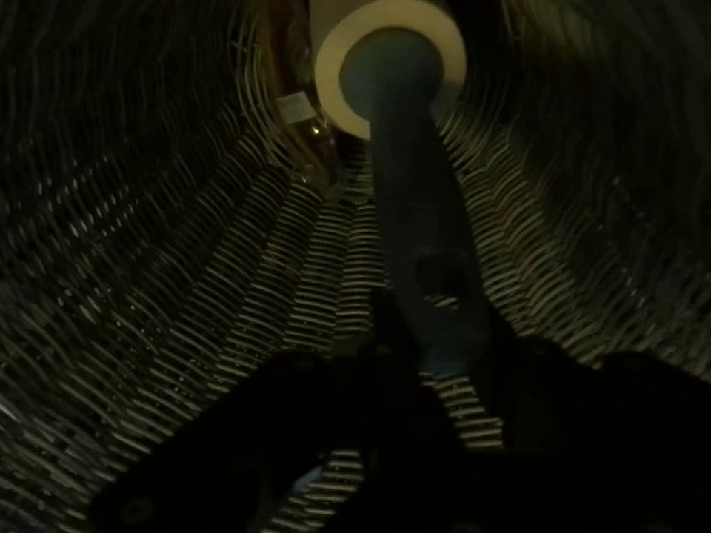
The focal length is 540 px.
Would the brush at pixel [428, 207] be more than 0.08 m from the camera in this shot? Return a boolean. true
Estimate the true distance between the labelled packet at pixel [295, 107] and the brush at pixel [428, 207]. A straight line from the labelled packet at pixel [295, 107] to the brush at pixel [428, 207] would be 0.186 m long.
How far from the camera would you say the spot at pixel [277, 75] is? In camera coordinates, the spot at pixel [277, 75] has a depth of 0.320 m.
please estimate depth for the spot at pixel [9, 152] The depth of the spot at pixel [9, 152] is 0.185 m.
nearer the camera? the spot at pixel [636, 212] or the spot at pixel [478, 169] In this photo, of the spot at pixel [636, 212] and the spot at pixel [478, 169], the one closer to the camera is the spot at pixel [636, 212].
what is distance between the spot at pixel [478, 169] and the spot at pixel [9, 152] The real-world distance between the spot at pixel [478, 169] and the spot at pixel [9, 152] is approximately 0.258 m.
Estimate the distance between the camera and the labelled packet at pixel [295, 107]. The labelled packet at pixel [295, 107] sits 0.326 m from the camera.
